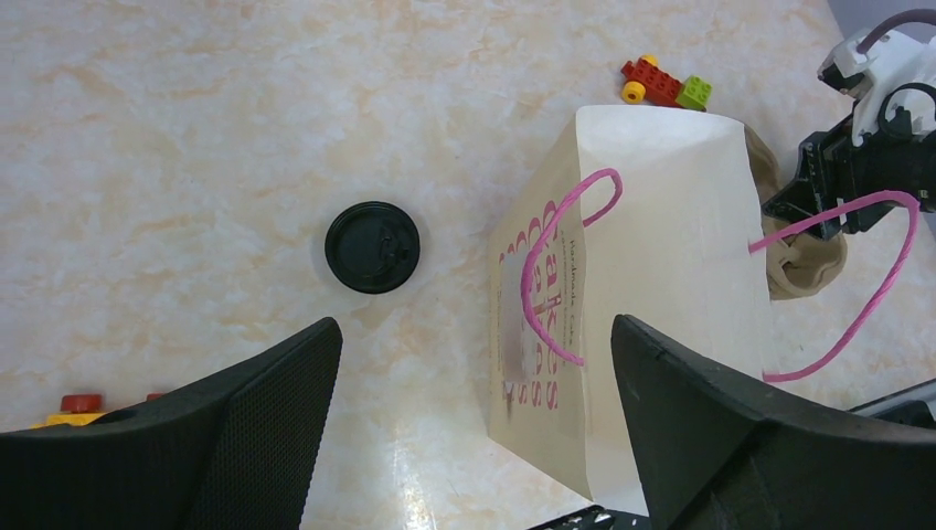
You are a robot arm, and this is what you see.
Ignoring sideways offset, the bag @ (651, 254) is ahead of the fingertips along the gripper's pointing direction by 0.121 m.
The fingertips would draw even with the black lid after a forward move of 0.250 m.
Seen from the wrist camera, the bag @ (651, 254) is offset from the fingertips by 0.112 m right.
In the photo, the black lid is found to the left of the gripper.
